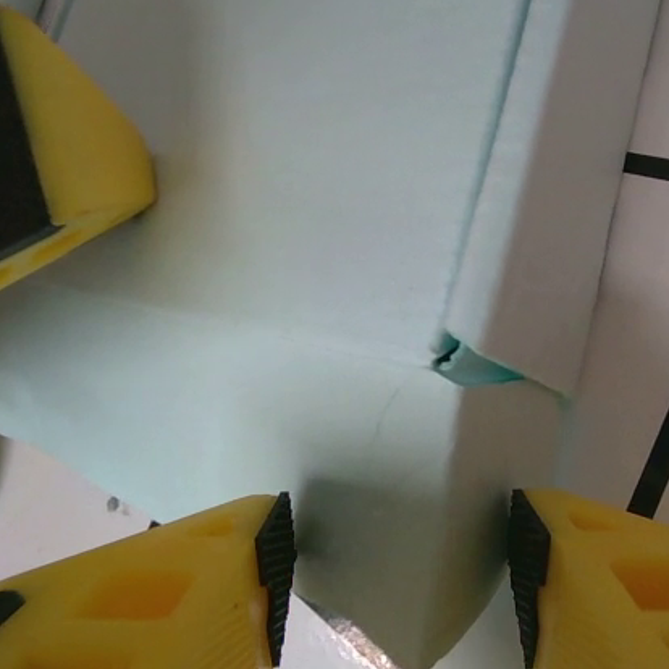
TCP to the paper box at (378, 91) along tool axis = 3.5 centimeters
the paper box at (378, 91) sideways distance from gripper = 0.4 centimeters to the left
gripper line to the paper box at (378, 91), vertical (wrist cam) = 5.6 centimeters up
